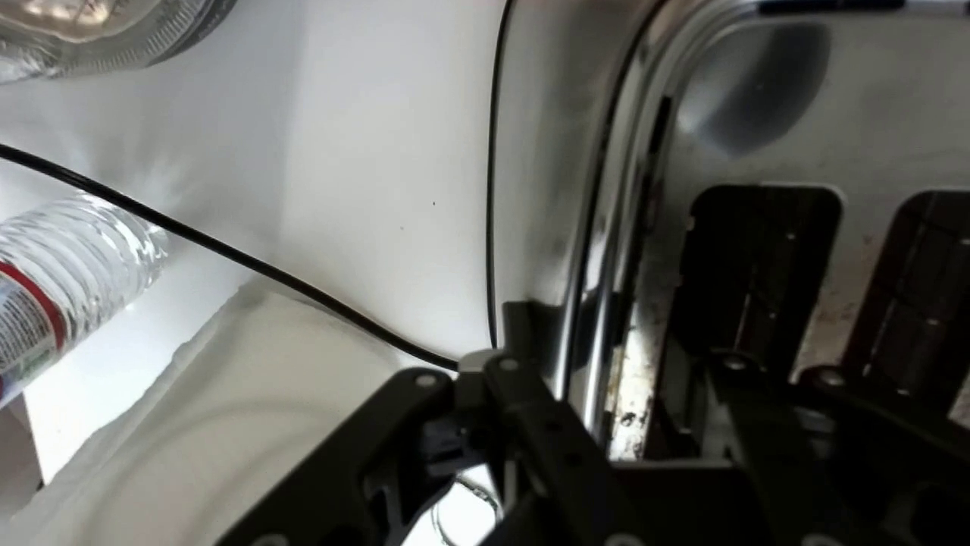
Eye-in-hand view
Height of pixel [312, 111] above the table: 0.0 in
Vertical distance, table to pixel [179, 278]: 0.0 in
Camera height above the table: 12.0 in
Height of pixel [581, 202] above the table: 6.9 in
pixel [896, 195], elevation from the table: 7.0 in
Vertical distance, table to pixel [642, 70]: 7.0 in
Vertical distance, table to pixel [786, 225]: 6.8 in
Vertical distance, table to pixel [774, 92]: 7.0 in
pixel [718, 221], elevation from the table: 6.8 in
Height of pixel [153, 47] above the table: 2.4 in
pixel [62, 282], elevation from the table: 3.4 in
